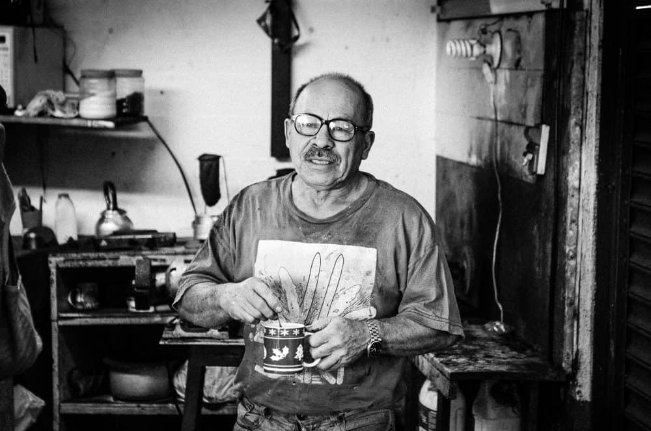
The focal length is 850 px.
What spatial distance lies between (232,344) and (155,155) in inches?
52.3

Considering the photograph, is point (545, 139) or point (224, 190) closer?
point (545, 139)

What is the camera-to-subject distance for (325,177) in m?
2.29

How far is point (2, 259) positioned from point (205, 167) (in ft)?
6.13

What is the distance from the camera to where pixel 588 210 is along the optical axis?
283 cm

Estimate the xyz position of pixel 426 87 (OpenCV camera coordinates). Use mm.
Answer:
(522, -659, 4359)

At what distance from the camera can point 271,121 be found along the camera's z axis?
14.2ft

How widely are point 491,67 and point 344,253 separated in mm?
1540

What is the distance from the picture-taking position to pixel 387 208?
7.59 feet

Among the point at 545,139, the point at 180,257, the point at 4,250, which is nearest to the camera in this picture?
the point at 4,250

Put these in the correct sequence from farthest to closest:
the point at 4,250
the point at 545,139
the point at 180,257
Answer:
1. the point at 180,257
2. the point at 545,139
3. the point at 4,250

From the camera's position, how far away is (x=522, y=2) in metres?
3.11

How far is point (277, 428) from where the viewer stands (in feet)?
7.49

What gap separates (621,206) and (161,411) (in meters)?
2.25

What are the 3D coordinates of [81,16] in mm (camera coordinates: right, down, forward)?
(-1226, -998, 4242)

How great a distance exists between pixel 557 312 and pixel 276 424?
120 centimetres

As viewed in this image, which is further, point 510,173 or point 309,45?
point 309,45

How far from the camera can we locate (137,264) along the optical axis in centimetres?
376

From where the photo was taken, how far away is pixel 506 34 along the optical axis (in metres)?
3.33

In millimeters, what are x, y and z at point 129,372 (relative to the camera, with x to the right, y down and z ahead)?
(-902, 722, 3898)

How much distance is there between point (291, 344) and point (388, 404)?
1.43 ft

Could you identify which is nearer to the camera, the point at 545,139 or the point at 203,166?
the point at 545,139

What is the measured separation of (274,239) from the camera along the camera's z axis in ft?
7.59
